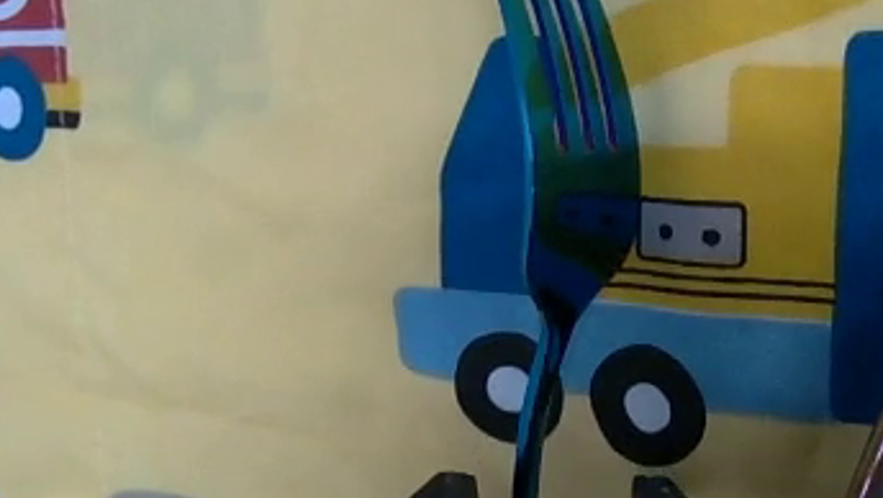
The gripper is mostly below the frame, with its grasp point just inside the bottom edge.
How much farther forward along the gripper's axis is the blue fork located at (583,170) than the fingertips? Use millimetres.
28 millimetres forward.

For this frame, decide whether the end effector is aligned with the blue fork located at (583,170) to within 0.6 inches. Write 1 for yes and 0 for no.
0

